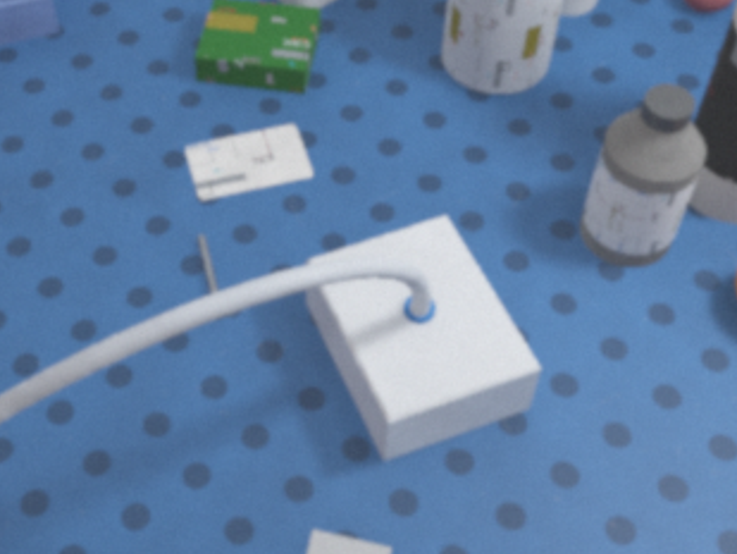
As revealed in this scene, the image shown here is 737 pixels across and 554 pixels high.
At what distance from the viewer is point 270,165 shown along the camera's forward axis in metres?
0.885

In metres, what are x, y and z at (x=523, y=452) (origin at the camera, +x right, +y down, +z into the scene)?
(0.094, 0.107, 0.758)

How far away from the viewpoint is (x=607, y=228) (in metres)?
0.823

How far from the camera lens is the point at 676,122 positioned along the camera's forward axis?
752 millimetres

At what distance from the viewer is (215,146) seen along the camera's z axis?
2.932 ft

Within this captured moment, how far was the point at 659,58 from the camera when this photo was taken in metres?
0.967

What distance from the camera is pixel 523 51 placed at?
897mm

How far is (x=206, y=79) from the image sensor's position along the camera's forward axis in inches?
36.61

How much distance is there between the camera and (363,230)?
0.854m

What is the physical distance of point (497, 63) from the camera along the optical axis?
904 mm

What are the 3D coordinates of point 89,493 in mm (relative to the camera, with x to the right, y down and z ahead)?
(-171, 132, 725)
